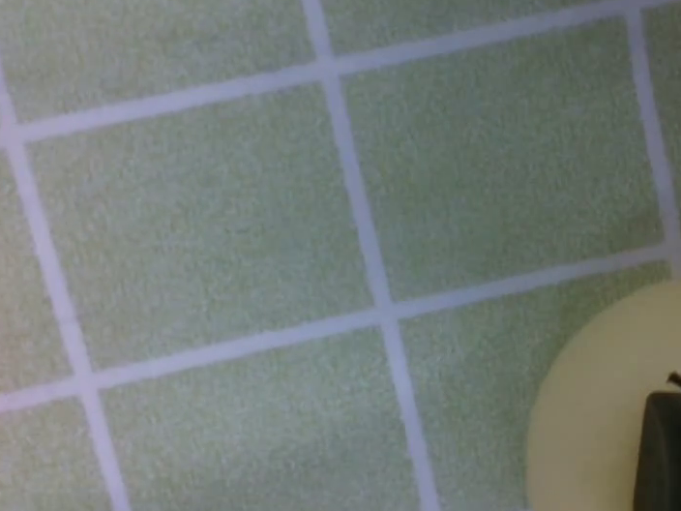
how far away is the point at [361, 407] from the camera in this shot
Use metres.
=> 0.142
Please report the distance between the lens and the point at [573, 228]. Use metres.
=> 0.137
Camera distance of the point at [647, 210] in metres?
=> 0.136
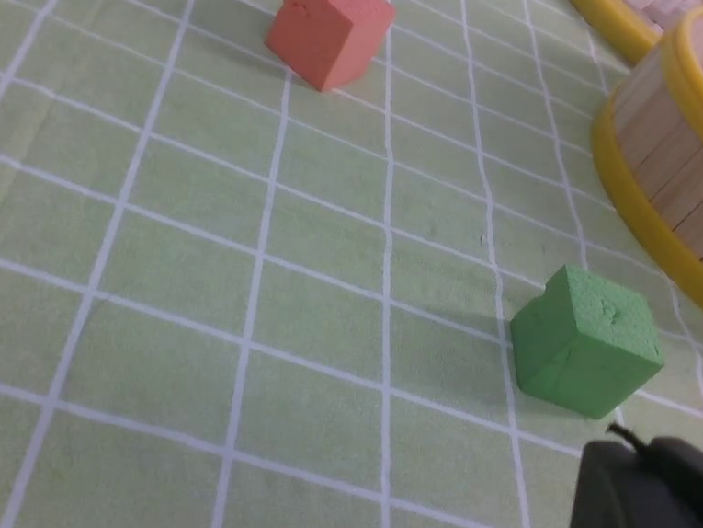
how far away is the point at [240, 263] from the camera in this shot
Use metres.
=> 0.266
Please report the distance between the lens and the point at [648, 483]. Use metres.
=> 0.103
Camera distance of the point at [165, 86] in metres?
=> 0.309
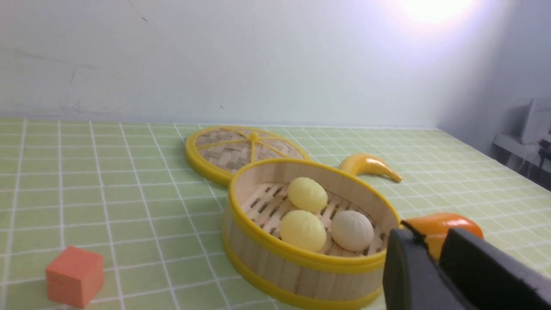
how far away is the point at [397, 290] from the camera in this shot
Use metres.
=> 0.098
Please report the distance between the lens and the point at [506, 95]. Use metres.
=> 1.266
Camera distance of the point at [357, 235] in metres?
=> 0.466
